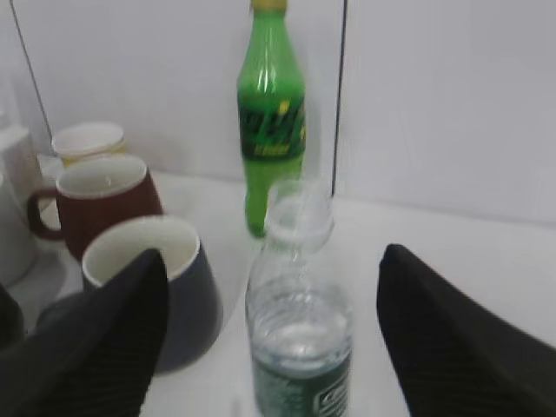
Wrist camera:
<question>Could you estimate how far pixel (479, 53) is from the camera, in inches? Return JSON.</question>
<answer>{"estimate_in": 15.2}</answer>
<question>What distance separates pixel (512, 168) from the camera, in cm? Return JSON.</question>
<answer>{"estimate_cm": 41.7}</answer>
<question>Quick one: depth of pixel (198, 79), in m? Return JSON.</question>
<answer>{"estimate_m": 0.481}</answer>
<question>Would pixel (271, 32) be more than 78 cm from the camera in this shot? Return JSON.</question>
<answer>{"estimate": false}</answer>
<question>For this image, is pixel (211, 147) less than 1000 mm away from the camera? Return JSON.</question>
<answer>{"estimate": true}</answer>
